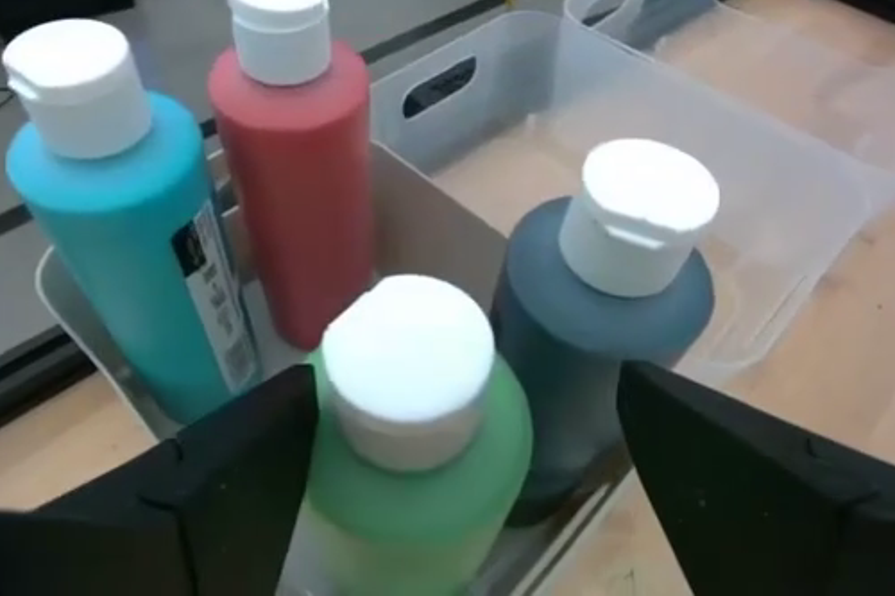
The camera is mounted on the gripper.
- If x-coordinates increased from the right edge toward the left edge, would the blue bottle @ x=108, y=174 have a higher x-coordinate than the green bottle @ x=423, y=451?
= yes
- With image x growing to the right, if the target is the red bottle @ x=290, y=76 and the gripper is at the blue bottle @ x=108, y=174, is the error (target x minus gripper x) positive or negative?
= positive
- If the blue bottle @ x=108, y=174 is ranked as less distant from the camera than the green bottle @ x=423, y=451, is that ranking wrong or correct?
= wrong
- Which side of the red bottle @ x=290, y=76, right or left from the camera's view, is farther from the white cap @ x=68, y=59 for a hand to reach in?
= right
- Which way should a wrist camera swing, left or right, to re-center its view from the white cap @ x=68, y=59 to the green bottle @ x=423, y=451?
= right
